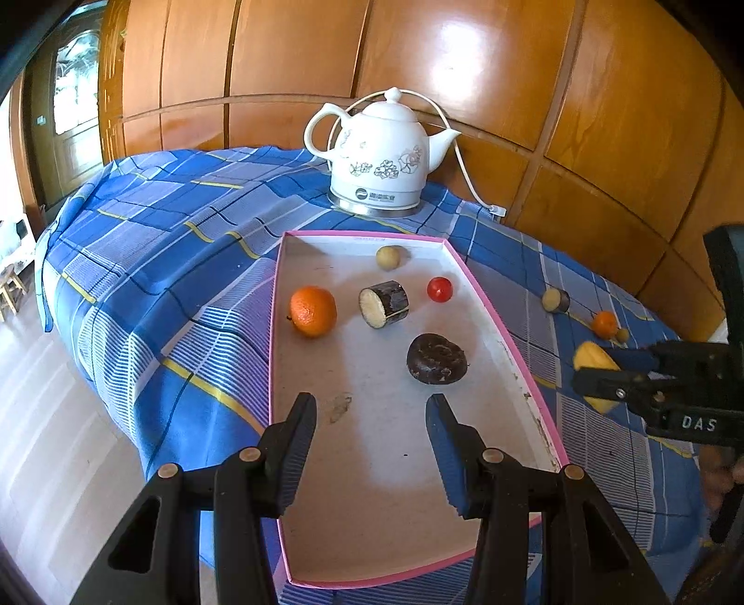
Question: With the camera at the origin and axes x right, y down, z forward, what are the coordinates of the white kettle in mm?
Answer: (19, -232, 340)

